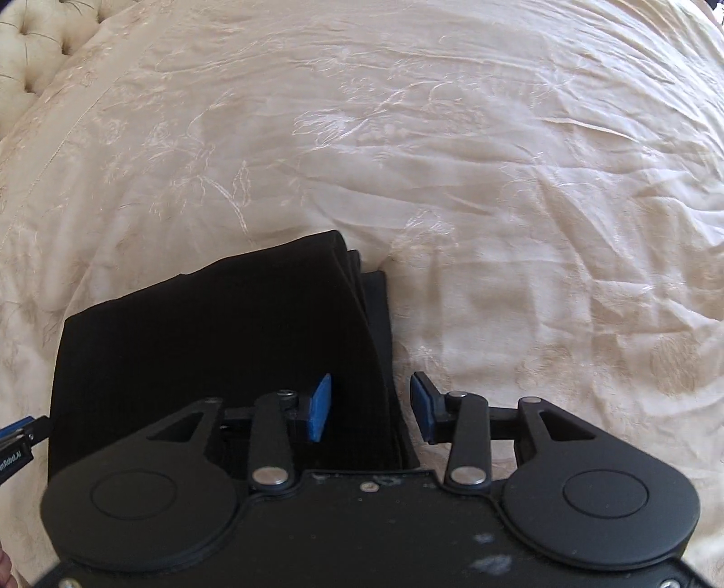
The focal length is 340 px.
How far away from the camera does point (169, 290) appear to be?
6.88 inches

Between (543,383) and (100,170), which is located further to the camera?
(100,170)

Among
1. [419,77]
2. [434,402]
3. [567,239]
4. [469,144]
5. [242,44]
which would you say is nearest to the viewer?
[434,402]

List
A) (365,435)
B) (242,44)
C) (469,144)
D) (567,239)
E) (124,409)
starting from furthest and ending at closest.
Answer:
(242,44) > (469,144) > (567,239) > (124,409) > (365,435)

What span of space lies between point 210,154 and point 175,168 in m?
0.042

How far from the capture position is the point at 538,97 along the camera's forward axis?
261 mm

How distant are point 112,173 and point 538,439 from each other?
45.3cm

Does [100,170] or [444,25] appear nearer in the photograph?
[100,170]

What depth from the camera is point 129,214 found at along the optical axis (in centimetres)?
26.1

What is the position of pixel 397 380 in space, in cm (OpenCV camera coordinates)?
(1.4, 4.7, 19.0)

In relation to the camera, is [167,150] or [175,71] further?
[175,71]

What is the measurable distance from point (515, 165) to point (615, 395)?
18.1 centimetres

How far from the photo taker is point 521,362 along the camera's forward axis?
184 mm

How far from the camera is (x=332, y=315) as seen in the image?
0.153 metres

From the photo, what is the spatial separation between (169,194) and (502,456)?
33.1cm

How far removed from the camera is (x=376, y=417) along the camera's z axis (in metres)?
0.141

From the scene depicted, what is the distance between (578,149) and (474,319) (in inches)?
7.46

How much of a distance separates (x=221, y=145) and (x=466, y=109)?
231 millimetres

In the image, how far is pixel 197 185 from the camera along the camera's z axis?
26.0 cm

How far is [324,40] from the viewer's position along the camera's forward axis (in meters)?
0.342

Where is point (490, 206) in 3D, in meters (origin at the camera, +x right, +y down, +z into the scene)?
(0.082, -0.065, 0.219)

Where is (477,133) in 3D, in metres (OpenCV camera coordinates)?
(0.087, -0.138, 0.246)

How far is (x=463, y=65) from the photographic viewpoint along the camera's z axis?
290 mm
